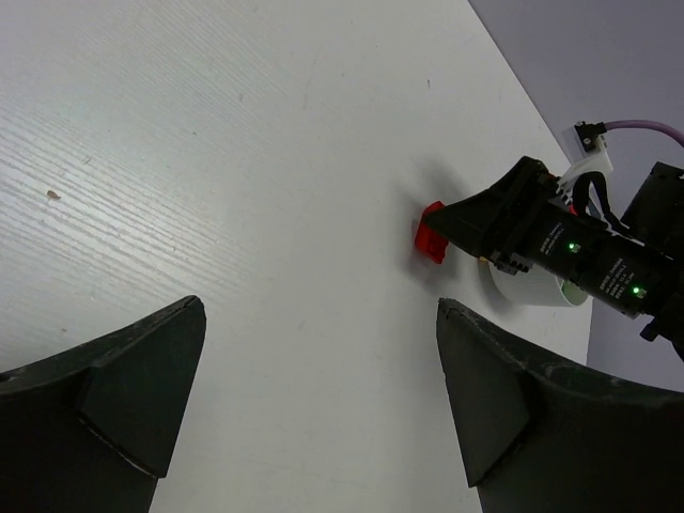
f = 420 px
Input: Depth check: is point x=452, y=356 in front of point x=229, y=254 from the camera's point of view? (Y/N)
Output: Y
Input: i need the depth for point x=169, y=267
Tell me briefly.
Output: Judging by eye, point x=169, y=267 is 0.285 m from the camera.
Input: Tell me the distance between the camera and point x=262, y=214. Tell me briefly.
Output: The camera sees point x=262, y=214 at a depth of 0.335 m.
